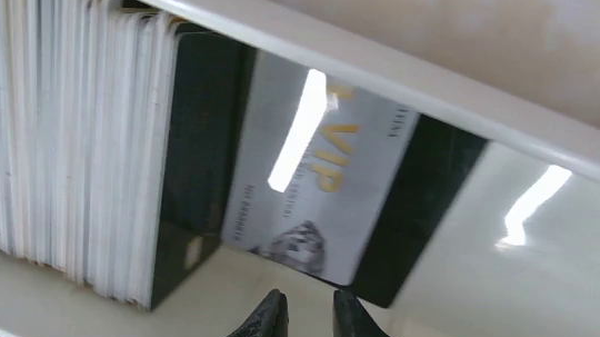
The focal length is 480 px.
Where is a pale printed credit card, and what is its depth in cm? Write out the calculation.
Location: (302, 227)
Edge pixels: (239, 144), (384, 200)
Apparent span = √((384 − 239)² + (200 − 144)²) = 155 px
Actual span ≈ 5.7 cm
Distance from the camera = focal length × actual span ÷ apparent span = 480 × 5.7 ÷ 155 = 17.7 cm
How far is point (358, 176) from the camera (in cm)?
17.1
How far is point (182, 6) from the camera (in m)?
0.09
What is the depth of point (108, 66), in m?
0.12
